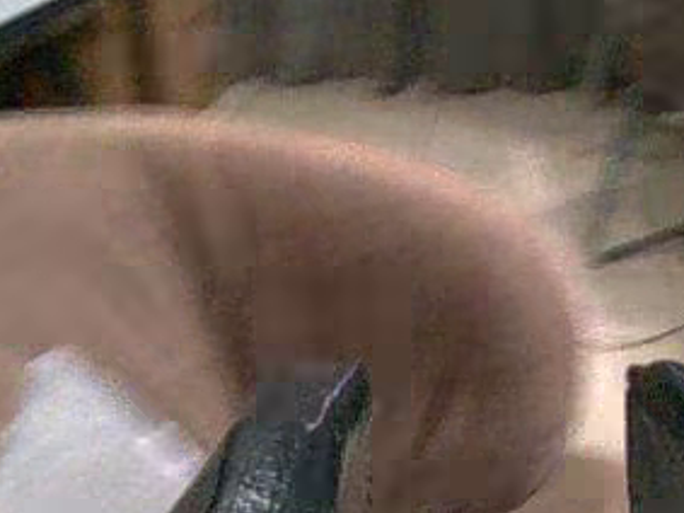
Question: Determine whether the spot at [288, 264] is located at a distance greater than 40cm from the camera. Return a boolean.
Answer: True

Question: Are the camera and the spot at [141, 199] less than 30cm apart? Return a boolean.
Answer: False

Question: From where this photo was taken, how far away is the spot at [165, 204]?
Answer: 61.8cm.

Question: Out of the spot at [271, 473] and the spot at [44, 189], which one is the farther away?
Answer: The spot at [44, 189].

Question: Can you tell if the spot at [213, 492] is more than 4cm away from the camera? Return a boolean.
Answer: True

